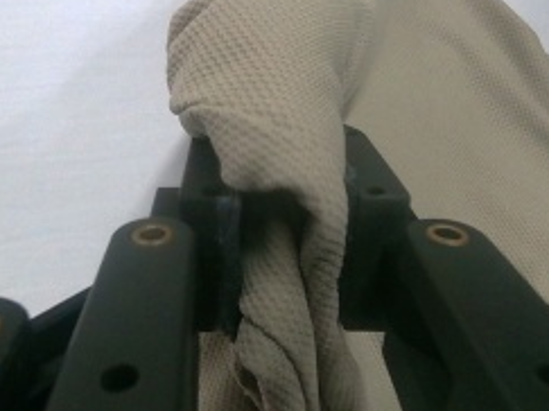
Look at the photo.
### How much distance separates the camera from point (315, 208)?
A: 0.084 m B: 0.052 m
A

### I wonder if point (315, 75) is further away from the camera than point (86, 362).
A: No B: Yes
B

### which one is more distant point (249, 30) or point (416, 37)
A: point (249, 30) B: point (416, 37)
B

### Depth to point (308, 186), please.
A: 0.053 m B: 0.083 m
B

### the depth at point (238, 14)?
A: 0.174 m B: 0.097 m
B

